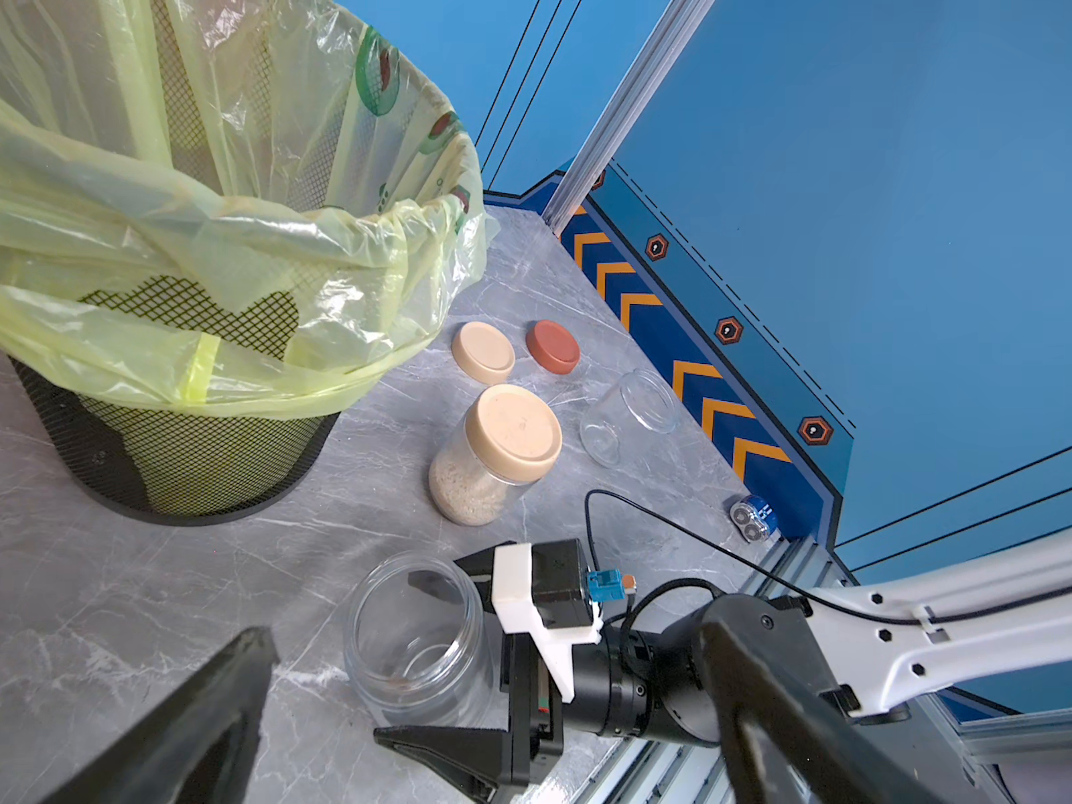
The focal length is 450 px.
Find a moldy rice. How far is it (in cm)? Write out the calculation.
Location: (467, 491)
Opposite edges: (431, 465), (497, 516)
Apparent size = √((497 − 431)² + (516 − 465)²) = 83 px
Real size ≈ 7.3 cm
Distance = focal length × real size / apparent size = 450 × 7.3 / 83 = 39.6 cm
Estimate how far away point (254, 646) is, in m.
0.083
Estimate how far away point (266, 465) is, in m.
0.294
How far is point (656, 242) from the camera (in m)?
0.847
